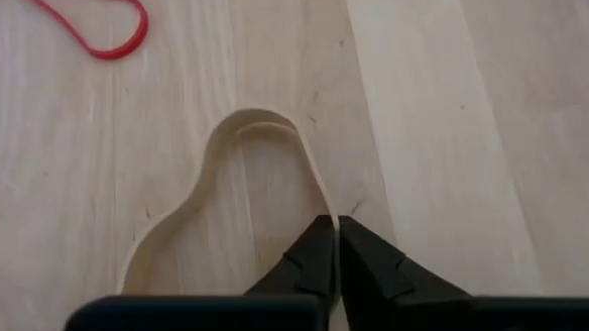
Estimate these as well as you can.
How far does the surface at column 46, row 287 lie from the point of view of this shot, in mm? Roughly 107 millimeters from the viewpoint.
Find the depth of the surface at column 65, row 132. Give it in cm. Approximately 12.0 centimeters.
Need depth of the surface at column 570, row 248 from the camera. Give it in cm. Roughly 10.8 centimeters from the viewpoint.
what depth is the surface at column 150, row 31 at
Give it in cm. About 13.1 centimeters from the camera.
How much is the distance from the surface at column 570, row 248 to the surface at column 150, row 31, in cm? That's roughly 17.3 centimeters.
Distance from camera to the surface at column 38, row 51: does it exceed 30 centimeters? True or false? False
